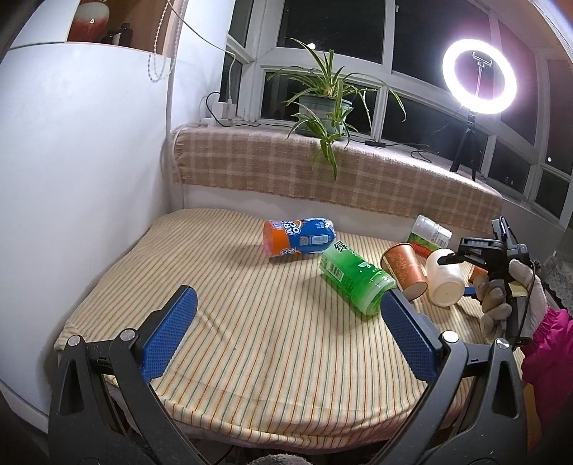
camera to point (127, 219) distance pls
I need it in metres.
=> 0.378
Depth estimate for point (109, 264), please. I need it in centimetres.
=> 32.8
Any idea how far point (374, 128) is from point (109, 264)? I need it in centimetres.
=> 129.0
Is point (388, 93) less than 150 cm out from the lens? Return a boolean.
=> true
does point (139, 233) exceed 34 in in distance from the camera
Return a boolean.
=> false
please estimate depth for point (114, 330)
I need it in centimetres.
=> 19.9
